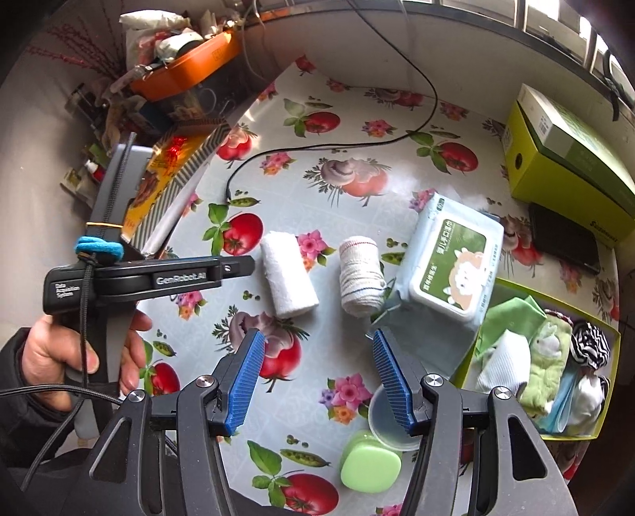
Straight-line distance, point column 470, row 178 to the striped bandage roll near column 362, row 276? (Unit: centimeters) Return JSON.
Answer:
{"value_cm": 23.9}
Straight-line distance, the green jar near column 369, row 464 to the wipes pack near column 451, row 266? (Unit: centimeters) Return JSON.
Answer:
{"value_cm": 18.2}
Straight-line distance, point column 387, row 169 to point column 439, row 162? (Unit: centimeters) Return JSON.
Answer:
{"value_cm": 8.5}
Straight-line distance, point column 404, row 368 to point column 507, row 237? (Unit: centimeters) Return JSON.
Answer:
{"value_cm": 28.2}
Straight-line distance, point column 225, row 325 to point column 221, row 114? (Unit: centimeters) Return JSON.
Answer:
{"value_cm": 49.8}
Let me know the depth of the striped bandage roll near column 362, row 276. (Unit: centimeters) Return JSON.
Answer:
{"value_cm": 22.7}
